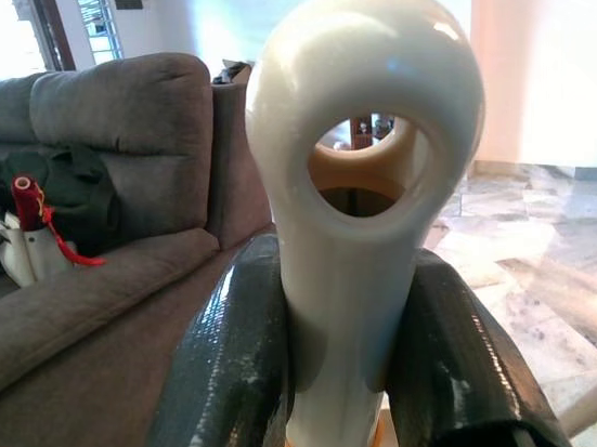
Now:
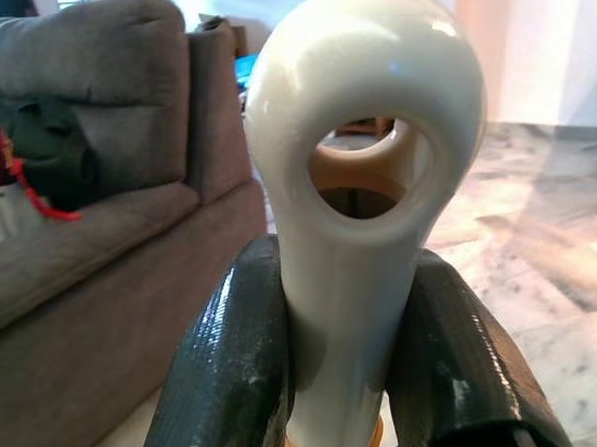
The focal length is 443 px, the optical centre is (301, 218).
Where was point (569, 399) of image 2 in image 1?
out of view
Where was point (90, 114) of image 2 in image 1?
[118, 162]
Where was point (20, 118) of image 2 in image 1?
[52, 166]
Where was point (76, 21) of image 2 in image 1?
[108, 77]
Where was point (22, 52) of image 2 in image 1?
[57, 104]
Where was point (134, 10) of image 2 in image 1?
[163, 67]
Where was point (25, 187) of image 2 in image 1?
[54, 233]
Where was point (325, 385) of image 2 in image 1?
on the gripper
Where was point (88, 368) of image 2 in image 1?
[106, 414]
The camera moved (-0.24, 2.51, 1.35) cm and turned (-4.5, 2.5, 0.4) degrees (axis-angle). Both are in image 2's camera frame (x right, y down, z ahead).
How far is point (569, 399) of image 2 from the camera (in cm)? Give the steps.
In image 1: out of view, so can't triangulate
Depth by eye ≈ 96.6 cm
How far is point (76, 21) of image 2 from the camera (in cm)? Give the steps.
In image 1: (108, 77)
Lens distortion: small
Without the rotation = (108, 77) rotated by (4.5, -2.5, -0.4) degrees = (77, 36)
Shift in y = 36 − 21 = 15 px
Pixels from centre = 36 − 218 = -182 px
Depth = (focal length × move down − pixels from centre × move ahead) ÷ shift = (443 × 2.51 − (-182) × 1.35) ÷ 15 = (1111.93 − (-245.7)) ÷ 15 = 1357.63 ÷ 15 = 90.5 cm
